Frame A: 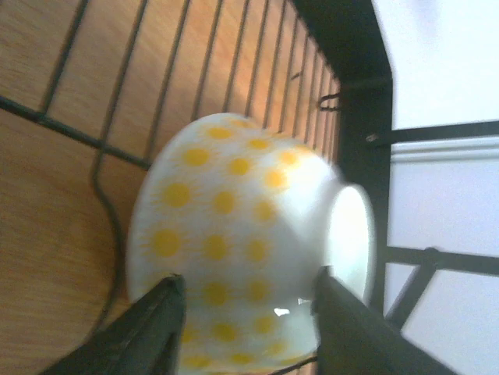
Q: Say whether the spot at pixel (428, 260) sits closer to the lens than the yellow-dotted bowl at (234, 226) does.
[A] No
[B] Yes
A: A
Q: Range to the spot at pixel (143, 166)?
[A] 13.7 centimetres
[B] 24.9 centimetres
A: A
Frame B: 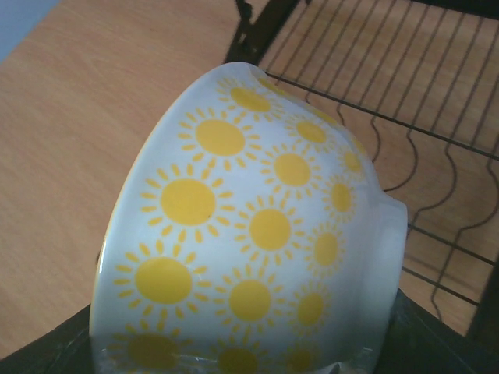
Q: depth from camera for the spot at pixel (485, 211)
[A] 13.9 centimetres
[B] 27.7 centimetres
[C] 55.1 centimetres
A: B
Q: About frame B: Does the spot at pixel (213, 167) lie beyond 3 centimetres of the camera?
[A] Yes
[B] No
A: A
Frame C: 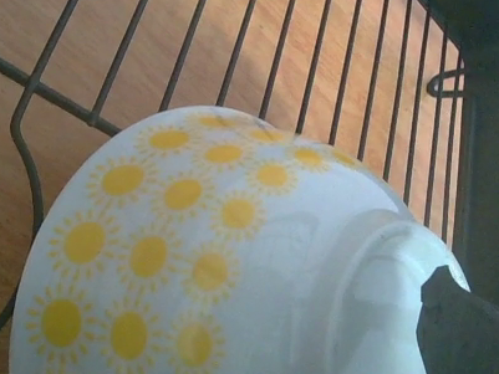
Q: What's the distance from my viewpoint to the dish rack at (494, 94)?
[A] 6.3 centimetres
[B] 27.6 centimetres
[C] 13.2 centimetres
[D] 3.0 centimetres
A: B
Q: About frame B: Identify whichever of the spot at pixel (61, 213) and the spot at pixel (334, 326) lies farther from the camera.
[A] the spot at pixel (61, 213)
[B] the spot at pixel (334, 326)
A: A
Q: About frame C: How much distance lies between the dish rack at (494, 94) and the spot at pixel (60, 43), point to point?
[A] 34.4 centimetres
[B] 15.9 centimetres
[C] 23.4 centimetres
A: C
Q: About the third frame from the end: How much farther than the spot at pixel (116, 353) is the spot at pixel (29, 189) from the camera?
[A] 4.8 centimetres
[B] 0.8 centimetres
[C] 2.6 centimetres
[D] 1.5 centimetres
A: A
